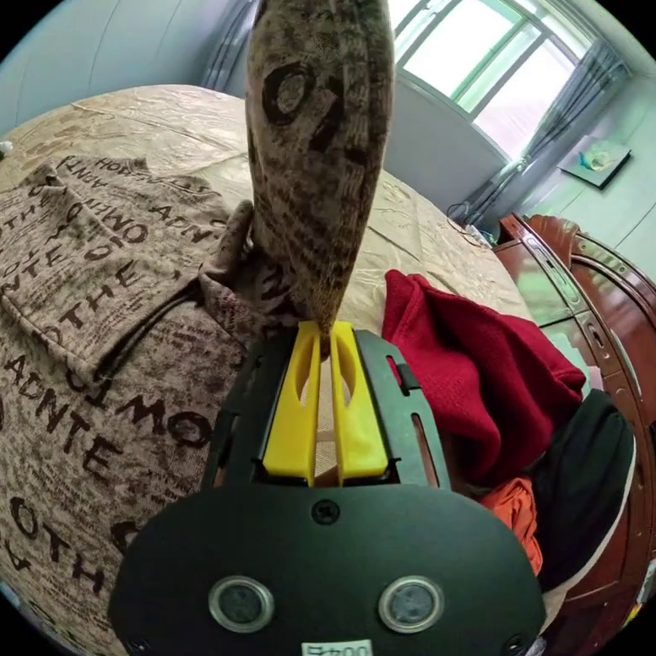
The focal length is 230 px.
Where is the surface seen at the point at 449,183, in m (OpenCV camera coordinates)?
(1.111, -1.331, 1.761)

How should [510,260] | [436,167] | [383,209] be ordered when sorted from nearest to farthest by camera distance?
[383,209] < [510,260] < [436,167]

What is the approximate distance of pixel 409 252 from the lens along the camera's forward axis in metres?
0.67

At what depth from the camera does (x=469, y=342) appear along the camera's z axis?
13.56 inches

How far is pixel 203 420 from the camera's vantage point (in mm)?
207

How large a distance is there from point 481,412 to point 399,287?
276mm

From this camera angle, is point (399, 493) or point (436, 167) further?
point (436, 167)

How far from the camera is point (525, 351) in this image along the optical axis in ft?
1.01

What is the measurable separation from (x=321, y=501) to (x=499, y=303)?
1.12m

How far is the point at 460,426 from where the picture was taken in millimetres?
240

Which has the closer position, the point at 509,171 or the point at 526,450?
the point at 526,450

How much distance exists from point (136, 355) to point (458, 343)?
0.47 m

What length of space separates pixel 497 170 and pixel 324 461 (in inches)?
103.11

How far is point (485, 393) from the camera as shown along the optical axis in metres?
0.31

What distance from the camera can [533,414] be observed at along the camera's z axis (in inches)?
9.99

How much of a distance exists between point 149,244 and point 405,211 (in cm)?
98.9

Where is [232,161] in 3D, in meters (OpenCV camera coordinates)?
(-0.262, -0.458, 0.524)

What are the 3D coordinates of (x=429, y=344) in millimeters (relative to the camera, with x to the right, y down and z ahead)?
(176, 28, 385)

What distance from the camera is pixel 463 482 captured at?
1.069ft

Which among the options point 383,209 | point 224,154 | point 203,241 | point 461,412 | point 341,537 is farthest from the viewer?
point 383,209

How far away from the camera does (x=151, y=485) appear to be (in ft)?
0.50

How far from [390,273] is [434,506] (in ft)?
1.52

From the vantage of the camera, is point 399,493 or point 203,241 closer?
point 399,493
